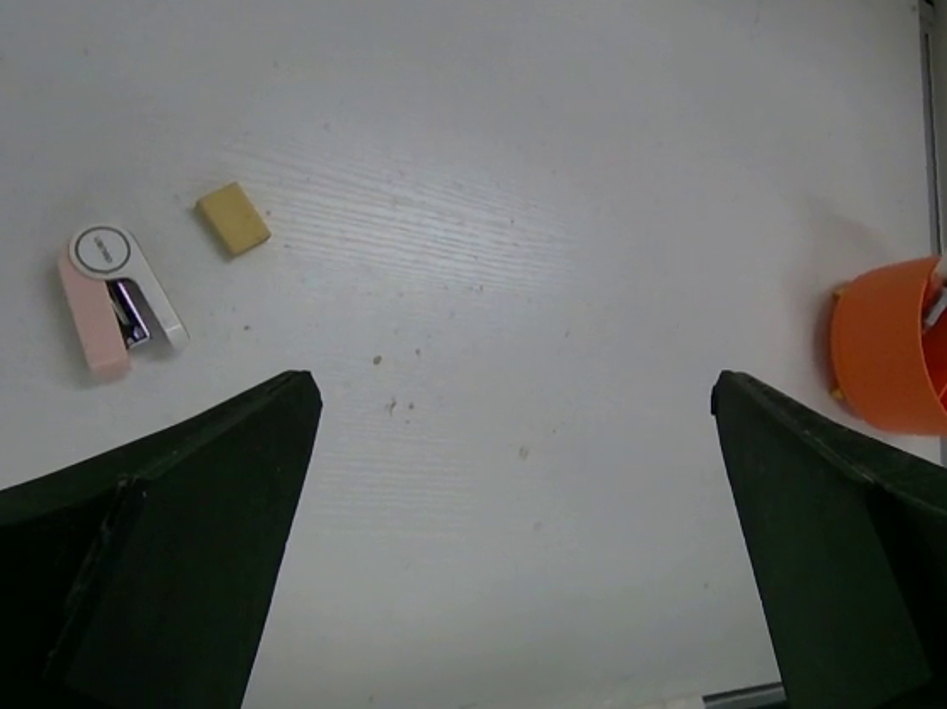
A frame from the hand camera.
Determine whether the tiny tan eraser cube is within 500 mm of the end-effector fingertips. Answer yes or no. yes
